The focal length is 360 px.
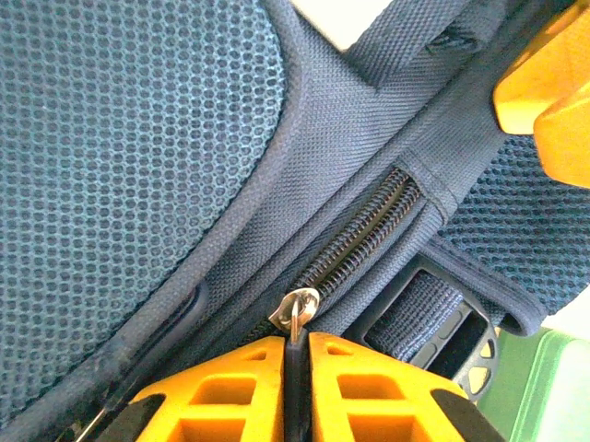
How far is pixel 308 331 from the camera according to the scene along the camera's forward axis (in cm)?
8.5

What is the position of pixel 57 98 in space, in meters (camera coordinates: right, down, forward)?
(-0.039, -0.021, 0.060)

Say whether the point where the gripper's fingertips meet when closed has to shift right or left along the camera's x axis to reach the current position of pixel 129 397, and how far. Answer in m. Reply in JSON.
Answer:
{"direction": "left", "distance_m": 0.036}

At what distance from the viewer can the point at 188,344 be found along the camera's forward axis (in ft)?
0.263

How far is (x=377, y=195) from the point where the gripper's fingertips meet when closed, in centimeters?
4.6

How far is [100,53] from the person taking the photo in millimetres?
62

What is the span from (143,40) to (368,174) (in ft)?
0.190

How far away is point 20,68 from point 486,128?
0.110 metres

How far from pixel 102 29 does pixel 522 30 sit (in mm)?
101

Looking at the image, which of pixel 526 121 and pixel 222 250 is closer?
pixel 222 250

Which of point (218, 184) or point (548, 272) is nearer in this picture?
point (218, 184)

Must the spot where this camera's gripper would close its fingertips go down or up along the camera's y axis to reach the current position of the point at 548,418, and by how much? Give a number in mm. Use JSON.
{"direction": "down", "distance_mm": 28}

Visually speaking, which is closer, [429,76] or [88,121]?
[88,121]

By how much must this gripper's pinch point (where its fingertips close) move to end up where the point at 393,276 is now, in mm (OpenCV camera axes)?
(25, -20, 2)

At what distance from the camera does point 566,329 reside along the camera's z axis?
5.66 inches

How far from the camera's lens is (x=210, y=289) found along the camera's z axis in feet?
0.259

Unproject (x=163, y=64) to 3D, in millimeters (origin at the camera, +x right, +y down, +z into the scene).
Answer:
(-23, -28, 63)

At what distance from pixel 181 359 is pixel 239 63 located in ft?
0.214

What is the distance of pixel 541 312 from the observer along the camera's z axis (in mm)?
102

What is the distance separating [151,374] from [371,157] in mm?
74

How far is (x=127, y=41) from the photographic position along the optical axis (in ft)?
0.203

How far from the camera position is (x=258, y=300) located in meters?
0.085

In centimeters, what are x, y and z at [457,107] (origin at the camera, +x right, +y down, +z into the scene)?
(4.6, -3.1, 9.9)

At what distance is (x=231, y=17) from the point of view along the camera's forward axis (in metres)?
0.066

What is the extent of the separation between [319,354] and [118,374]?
0.040m
